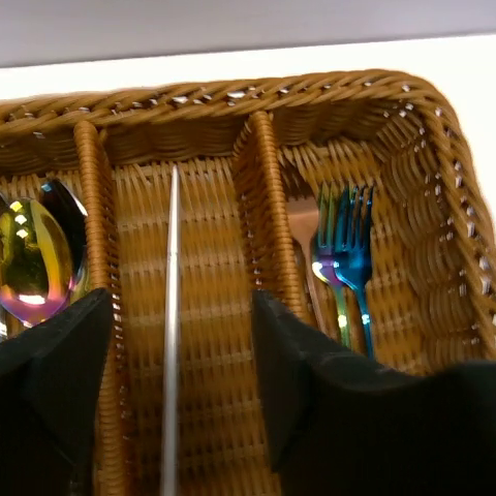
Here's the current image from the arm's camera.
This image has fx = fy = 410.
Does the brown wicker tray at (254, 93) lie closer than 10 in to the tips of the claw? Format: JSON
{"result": true}
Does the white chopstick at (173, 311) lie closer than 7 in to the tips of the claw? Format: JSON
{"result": true}
